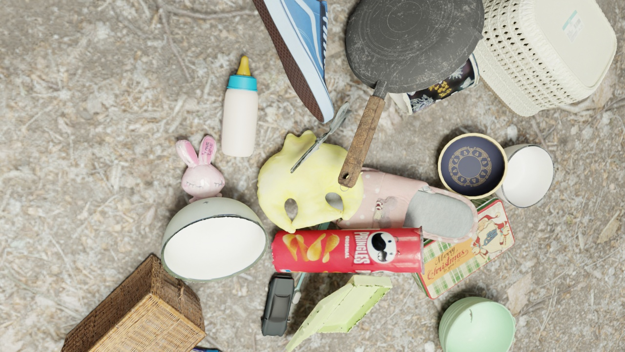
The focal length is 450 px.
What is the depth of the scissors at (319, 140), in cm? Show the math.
Opposite edges: (349, 102), (292, 172)
True size parallel to the image plane ≈ 13.7 cm
Apparent size = √((349 - 292)² + (172 - 102)²) = 90 px
Depth = focal length · true size / apparent size = 450 · 13.7 / 90 = 68.5 cm
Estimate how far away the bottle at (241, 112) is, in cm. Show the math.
Opposite edges: (245, 55), (236, 156)
True size parallel to the image plane ≈ 15.0 cm
Apparent size = √((245 - 236)² + (156 - 55)²) = 101 px
Depth = focal length · true size / apparent size = 450 · 15.0 / 101 = 66.8 cm
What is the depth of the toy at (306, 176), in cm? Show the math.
Opposite edges: (257, 181), (362, 181)
True size parallel to the image plane ≈ 16.4 cm
Apparent size = 362 - 257 = 105 px
Depth = focal length · true size / apparent size = 450 · 16.4 / 105 = 70.3 cm
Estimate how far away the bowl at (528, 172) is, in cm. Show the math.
Opposite edges: (523, 144), (523, 208)
True size parallel to the image plane ≈ 11.8 cm
Apparent size = 208 - 144 = 64 px
Depth = focal length · true size / apparent size = 450 · 11.8 / 64 = 83.0 cm
